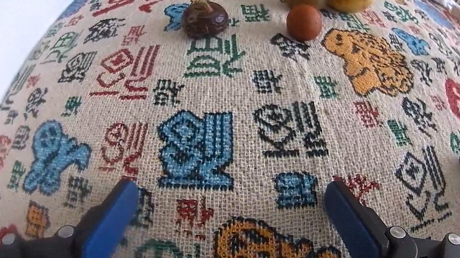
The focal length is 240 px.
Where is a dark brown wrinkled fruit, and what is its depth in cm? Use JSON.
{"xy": [204, 19], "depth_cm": 17.6}
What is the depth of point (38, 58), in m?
0.191
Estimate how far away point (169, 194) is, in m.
0.112
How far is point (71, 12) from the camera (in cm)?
25.0
